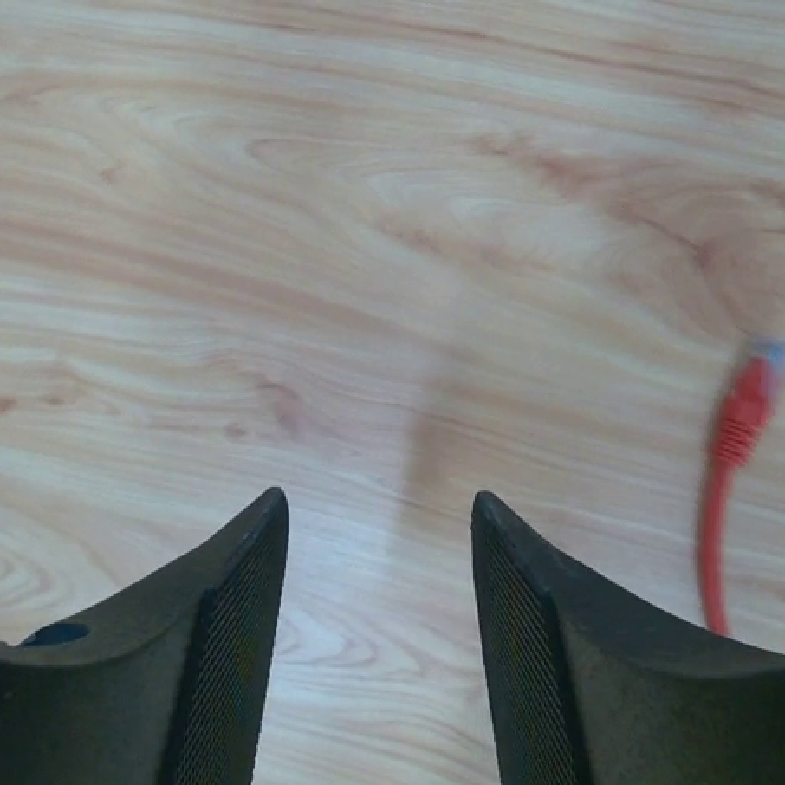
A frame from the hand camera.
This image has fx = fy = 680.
Laterally, the red plug seen at (747, 406) lies away from the gripper tips by 4.9 inches right.
The axial distance from the jaws to the red plug seen at (747, 406) is 2.8 inches.
